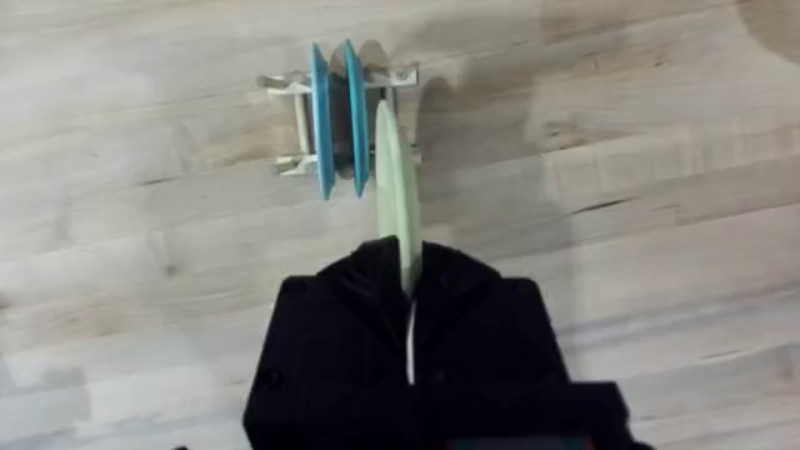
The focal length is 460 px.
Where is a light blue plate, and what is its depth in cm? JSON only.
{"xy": [320, 74], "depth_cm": 29.9}
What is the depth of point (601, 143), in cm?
40.7
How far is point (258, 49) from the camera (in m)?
0.393
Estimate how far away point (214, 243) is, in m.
0.430
